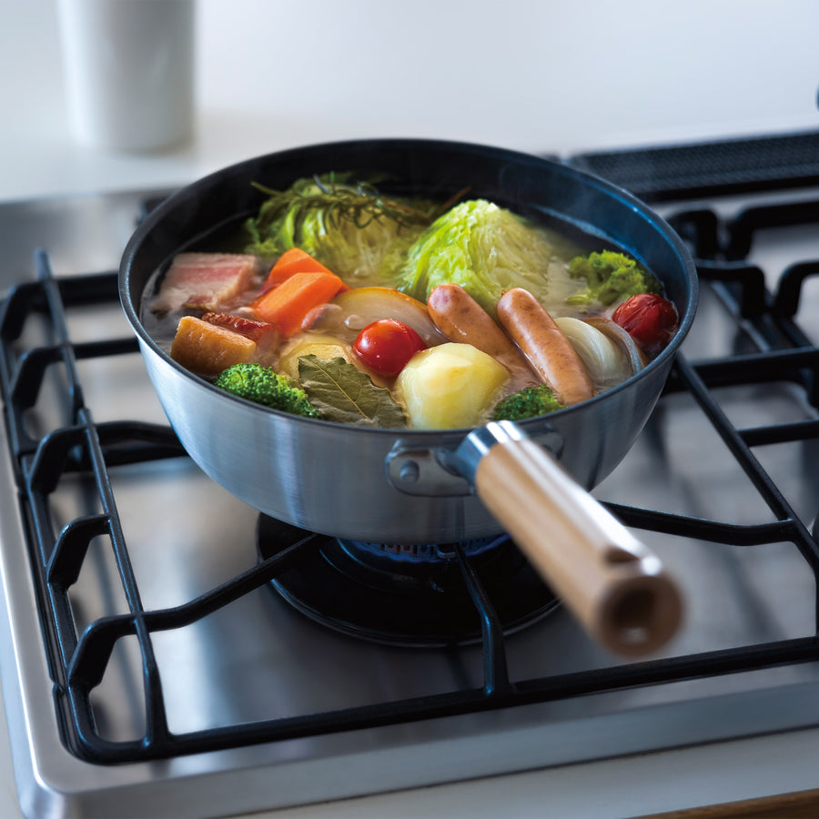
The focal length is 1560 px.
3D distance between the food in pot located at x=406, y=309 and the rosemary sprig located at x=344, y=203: 7.3 cm
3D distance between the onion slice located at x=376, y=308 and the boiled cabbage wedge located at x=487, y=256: 5.7 cm
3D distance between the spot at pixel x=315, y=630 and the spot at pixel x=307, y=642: 0.6 cm
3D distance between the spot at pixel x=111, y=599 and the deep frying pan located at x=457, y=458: 17.2 cm
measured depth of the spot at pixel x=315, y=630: 58.4 cm
